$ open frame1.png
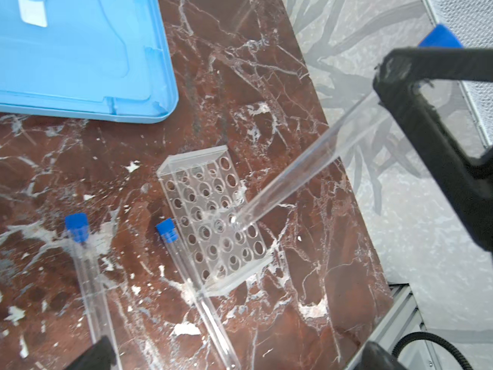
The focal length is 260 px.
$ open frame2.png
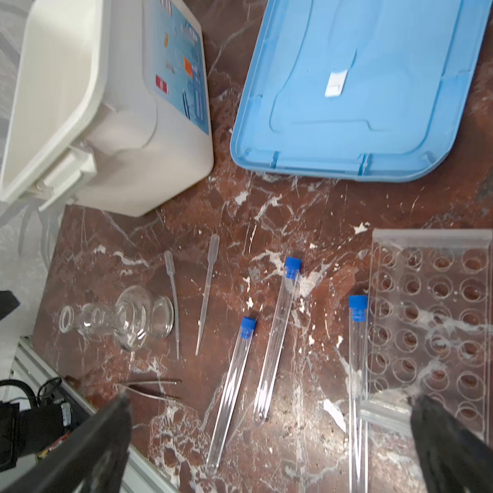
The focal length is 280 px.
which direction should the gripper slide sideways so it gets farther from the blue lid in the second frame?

Left.

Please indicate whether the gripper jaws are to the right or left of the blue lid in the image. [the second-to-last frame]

Right.

